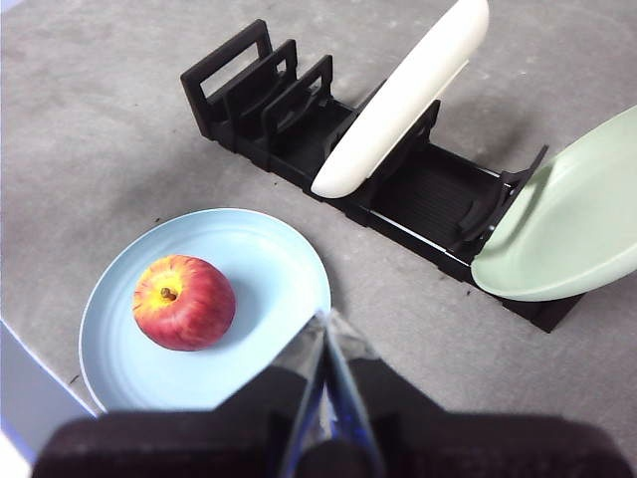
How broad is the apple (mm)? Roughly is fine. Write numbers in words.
Seventy-five millimetres.
